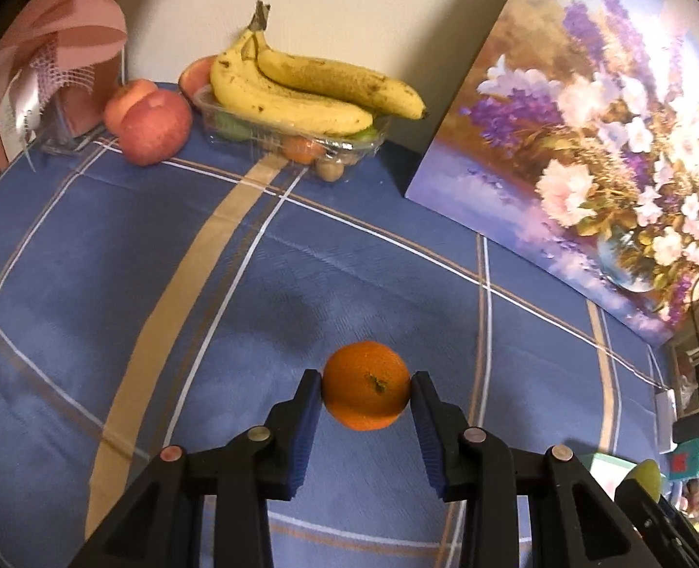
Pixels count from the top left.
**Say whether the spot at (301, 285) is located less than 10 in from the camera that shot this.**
yes

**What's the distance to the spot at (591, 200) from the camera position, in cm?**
23.1

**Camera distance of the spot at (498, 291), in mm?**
263

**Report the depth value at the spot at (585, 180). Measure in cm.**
22.1

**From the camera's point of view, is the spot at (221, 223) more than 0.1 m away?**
yes

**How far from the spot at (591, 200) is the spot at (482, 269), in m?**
0.154

